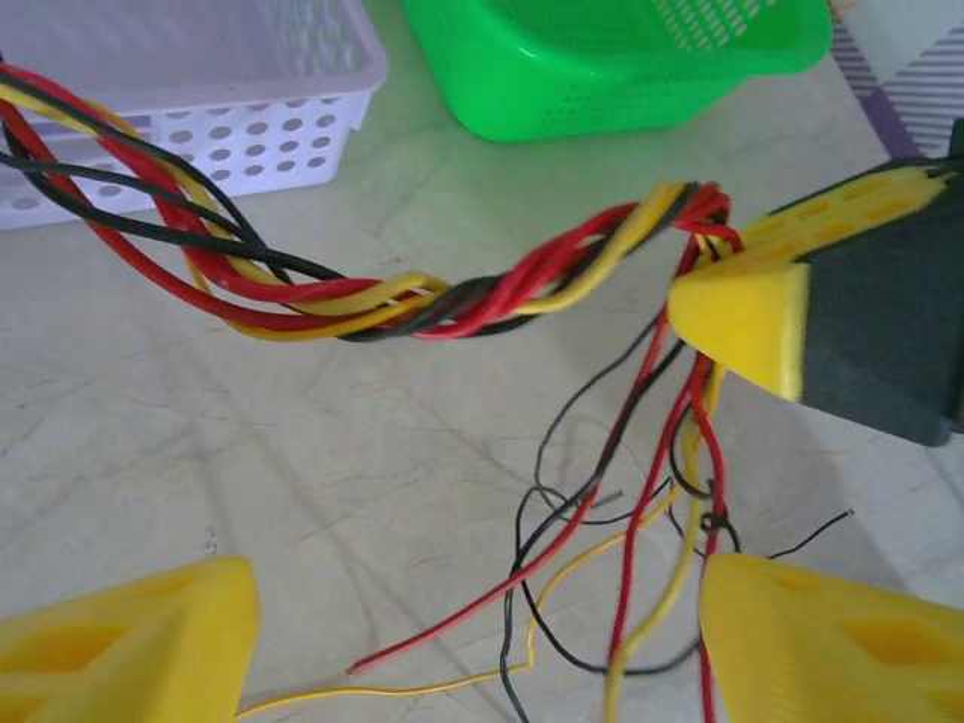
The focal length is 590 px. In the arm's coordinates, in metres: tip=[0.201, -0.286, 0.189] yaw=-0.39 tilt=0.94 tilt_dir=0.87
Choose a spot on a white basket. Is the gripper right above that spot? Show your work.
White basket: pixel (252, 89)
Going straight down, the gripper lands at: (314, 614)
Offset right in the picture ≈ -0.053 m
Offset up in the picture ≈ 0.175 m
Picture right, in the arm's axes = (cos(yaw), sin(yaw)) = (cos(-0.39), sin(-0.39)) = (0.925, -0.380)
Picture up, in the arm's axes = (-sin(yaw), cos(yaw)) = (0.380, 0.925)
Move = offset right * picture right + offset up * picture up = -0.053 * (0.925, -0.380) + 0.175 * (0.380, 0.925) = (0.017, 0.182) m
New position = tip + move = (0.201, -0.286) + (0.017, 0.182) = (0.218, -0.104) m
Length of the move = sqrt(0.017^2 + 0.182^2) = 0.183 m
Lined up (within 0.02 m)? 0.183 >= 0.02, so no
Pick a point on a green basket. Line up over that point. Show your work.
Green basket: pixel (527, 68)
Going straight down, the gripper lands at: (314, 614)
Offset right in the picture ≈ 0.057 m
Offset up in the picture ≈ 0.227 m
Picture right, in the arm's axes = (cos(yaw), sin(yaw)) = (cos(-0.39), sin(-0.39)) = (0.925, -0.380)
Picture up, in the arm's axes = (-sin(yaw), cos(yaw)) = (0.380, 0.925)
Move = offset right * picture right + offset up * picture up = 0.057 * (0.925, -0.380) + 0.227 * (0.380, 0.925) = (0.139, 0.188) m
New position = tip + move = (0.201, -0.286) + (0.139, 0.188) = (0.340, -0.098) m
Length of the move = sqrt(0.139^2 + 0.188^2) = 0.234 m
Lined up already (within 0.02 m)? 0.234 >= 0.02, so no
